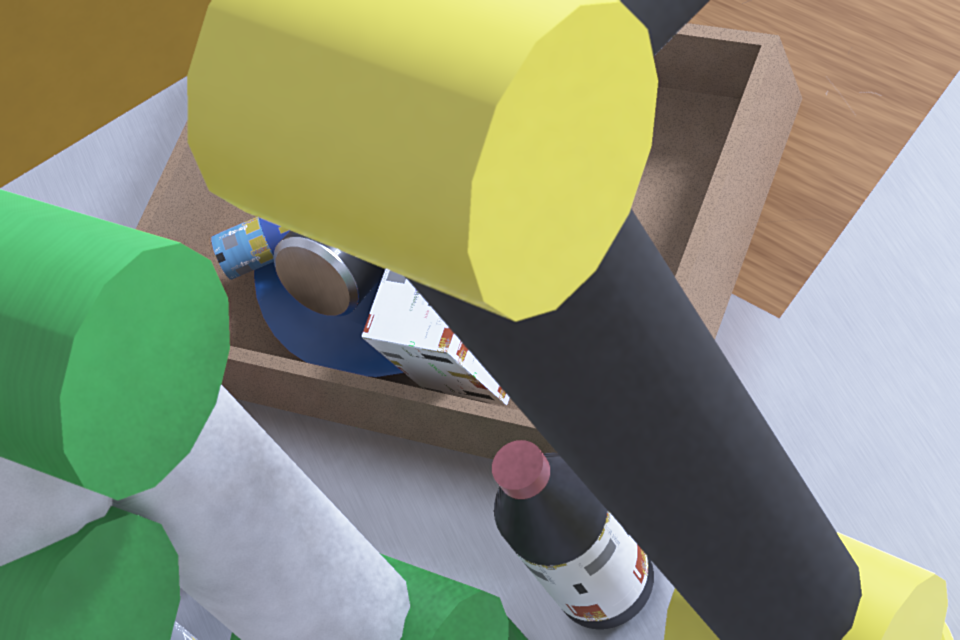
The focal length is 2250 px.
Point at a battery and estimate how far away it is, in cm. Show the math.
Location: (247, 246)
Opposite edges: (244, 223), (262, 265)
Size in pixels = √((262 - 244)² + (265 - 223)²) = 46 px
Physical size ≈ 3.1 cm
Depth = focal length × physical size / size in pixels = 2250 × 3.1 / 46 = 151.6 cm
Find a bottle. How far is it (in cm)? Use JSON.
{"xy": [568, 538], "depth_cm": 127.1}
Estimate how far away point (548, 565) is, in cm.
129.1
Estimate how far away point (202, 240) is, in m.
1.61
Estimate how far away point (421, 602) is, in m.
1.23
